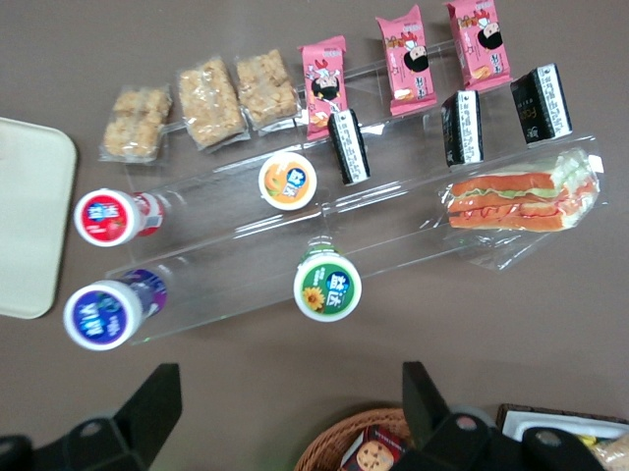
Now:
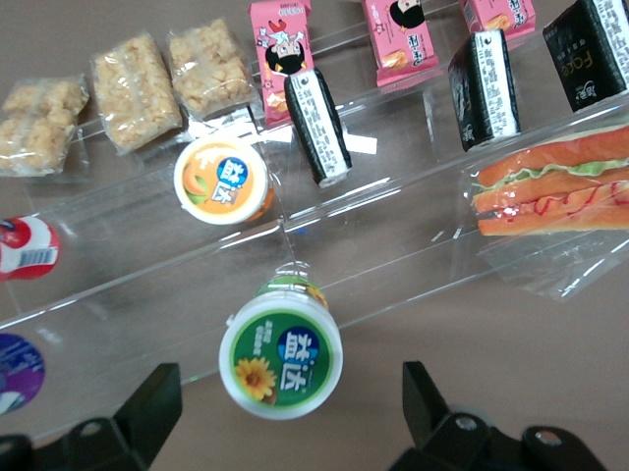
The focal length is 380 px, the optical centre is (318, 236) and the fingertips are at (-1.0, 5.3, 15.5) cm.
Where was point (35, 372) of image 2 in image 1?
[163, 294]
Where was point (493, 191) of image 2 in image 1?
[459, 200]
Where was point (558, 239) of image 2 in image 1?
[497, 232]
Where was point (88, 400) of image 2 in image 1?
[193, 315]
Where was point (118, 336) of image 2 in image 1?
[212, 275]
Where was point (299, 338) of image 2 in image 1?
[338, 278]
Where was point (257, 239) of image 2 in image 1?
[307, 220]
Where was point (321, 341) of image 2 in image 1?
[350, 280]
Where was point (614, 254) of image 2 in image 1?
[534, 244]
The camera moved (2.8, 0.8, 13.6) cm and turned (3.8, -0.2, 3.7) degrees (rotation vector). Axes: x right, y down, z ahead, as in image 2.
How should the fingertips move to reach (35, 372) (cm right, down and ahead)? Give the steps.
In image 1: (163, 294)
Lens distortion: small
Without the rotation = (163, 294) rotated by (-3.8, 0.2, -3.7) degrees = (167, 330)
Parallax in x = 167 - 35 = 132 px
Pixels from centre = 167 - 318 = -151 px
Depth = (focal length · move right - pixels from centre · move ahead) / parallax = (380 · 2.8 - (-151) · 13.6) / 132 = (1064 - (-2053.6)) / 132 = 3117.6 / 132 = 23.6 cm
Right of the camera ≈ -17.8 cm
Down from the camera ≈ 8.6 cm
Offset = (right, down, depth) - fingertips = (-17.8, 8.6, 23.6) - (-1.0, 5.3, 15.5) = (-16.8, 3.3, 8.1) cm
Between the fingers? no
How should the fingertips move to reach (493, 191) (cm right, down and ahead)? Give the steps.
In image 1: (459, 200)
Lens distortion: small
Without the rotation = (459, 200) rotated by (-3.8, 0.2, -3.7) degrees = (458, 216)
Parallax in x = 458 - 493 = -35 px
Pixels from centre = 458 - 318 = 140 px
Depth = (focal length · move right - pixels from centre · move ahead) / parallax = (380 · 2.8 - 140 · 13.6) / (-35) = (1064 - 1904) / (-35) = -840 / (-35) = 24.0 cm
Right of the camera = (x - centre x) · depth / focal length = (493 - 318) · 24.0 / 380 = 11.1 cm
Down from the camera = (y - centre y) · depth / focal length = (191 - 236) · 24.0 / 380 = -2.8 cm
Offset = (right, down, depth) - fingertips = (11.1, -2.8, 24.0) - (-1.0, 5.3, 15.5) = (12.1, -8.1, 8.5) cm
Between the fingers? no
